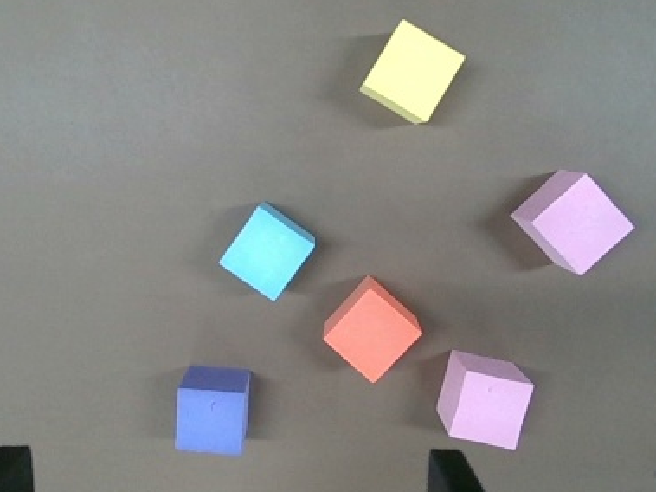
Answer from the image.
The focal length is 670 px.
Q: A sideways reach starts at the orange block @ (373, 330) and ends at the blue block @ (272, 245). Which image direction is that, right or left?
A: Left.
Q: A horizontal line sweeps up the photo from the bottom edge. Which of the blue block @ (272, 245) or the orange block @ (373, 330) does it touch first?
A: The orange block.
Q: If the pink cube @ (568, 217)'s image x-coordinate (increasing rightward) were mistakenly reported using the blue block @ (272, 245)'s, would the value be too large or too small?
A: Too small.
Q: Taking horizontal pixel position as a number rising toward the right, does the pink cube @ (568, 217) score higher than the orange block @ (373, 330)?
A: Yes.
